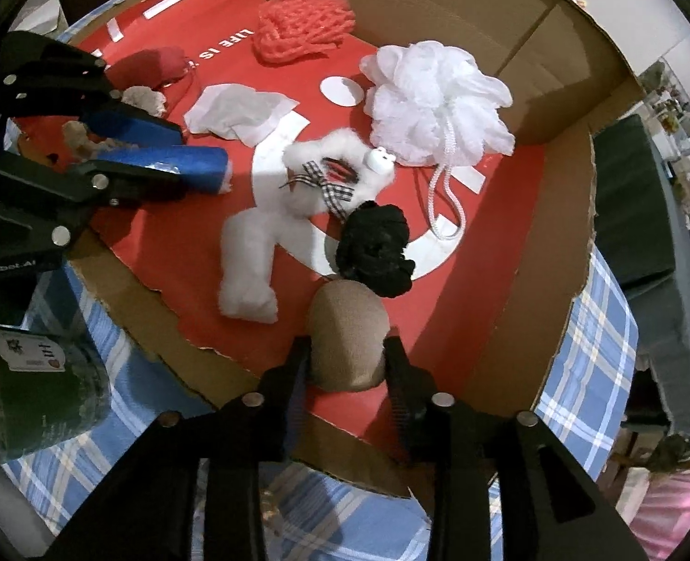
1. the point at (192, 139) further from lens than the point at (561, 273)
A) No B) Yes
B
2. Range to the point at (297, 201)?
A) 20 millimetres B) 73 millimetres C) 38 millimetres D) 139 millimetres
D
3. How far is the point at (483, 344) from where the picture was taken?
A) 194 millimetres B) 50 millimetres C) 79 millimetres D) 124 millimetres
D
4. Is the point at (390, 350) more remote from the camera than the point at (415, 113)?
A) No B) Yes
A
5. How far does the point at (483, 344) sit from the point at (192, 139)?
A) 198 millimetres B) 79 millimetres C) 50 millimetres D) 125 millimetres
A
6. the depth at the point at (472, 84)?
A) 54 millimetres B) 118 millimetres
B
